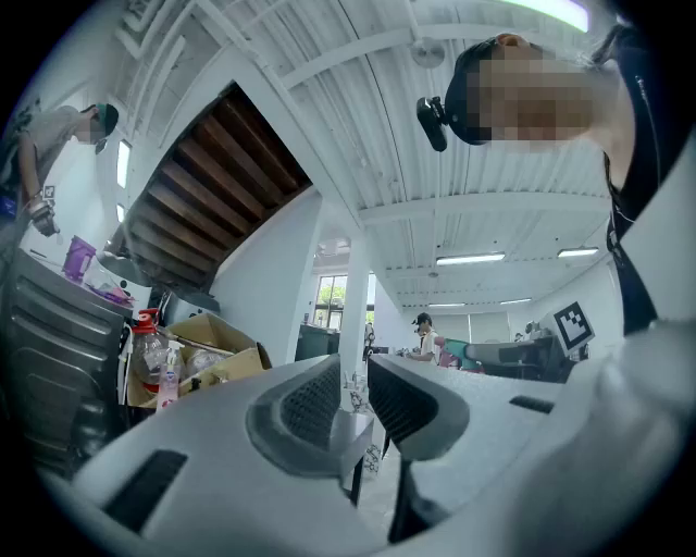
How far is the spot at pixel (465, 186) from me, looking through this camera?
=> 1532mm
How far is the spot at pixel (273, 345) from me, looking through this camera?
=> 1167mm
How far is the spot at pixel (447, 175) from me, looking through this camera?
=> 1481mm
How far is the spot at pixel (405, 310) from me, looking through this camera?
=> 5331mm
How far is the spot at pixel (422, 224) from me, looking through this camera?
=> 2250mm
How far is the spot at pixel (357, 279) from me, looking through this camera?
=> 2094mm
